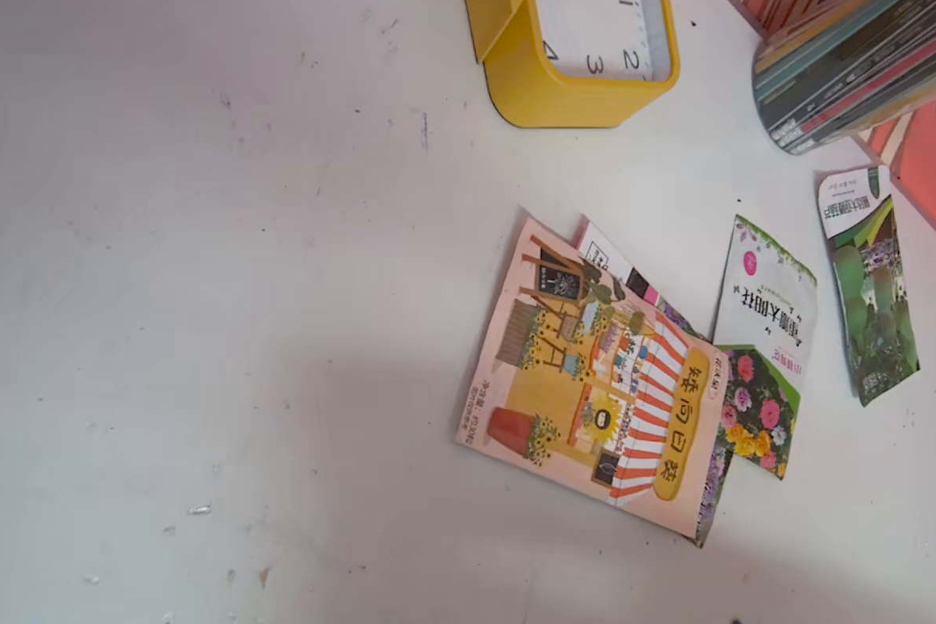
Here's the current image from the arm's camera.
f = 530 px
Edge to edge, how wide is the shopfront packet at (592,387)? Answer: I'd say 11.3 cm.
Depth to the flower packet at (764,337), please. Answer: Approximately 37.6 cm.
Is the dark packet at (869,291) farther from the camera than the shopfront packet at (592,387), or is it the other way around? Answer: The dark packet is more distant.
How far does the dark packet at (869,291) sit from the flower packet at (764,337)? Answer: I'd say 14.4 cm.
